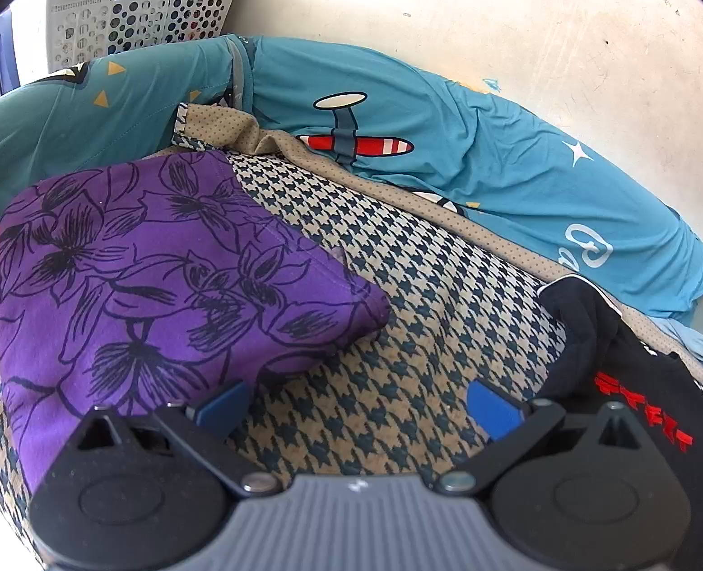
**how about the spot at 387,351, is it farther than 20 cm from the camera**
Yes

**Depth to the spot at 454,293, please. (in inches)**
Around 12.8 in

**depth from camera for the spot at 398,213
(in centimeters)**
Around 40.7 cm

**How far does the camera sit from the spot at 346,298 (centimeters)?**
Around 19.8 cm

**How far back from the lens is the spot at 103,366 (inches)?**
Around 5.1 in

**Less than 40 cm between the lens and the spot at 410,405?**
Yes

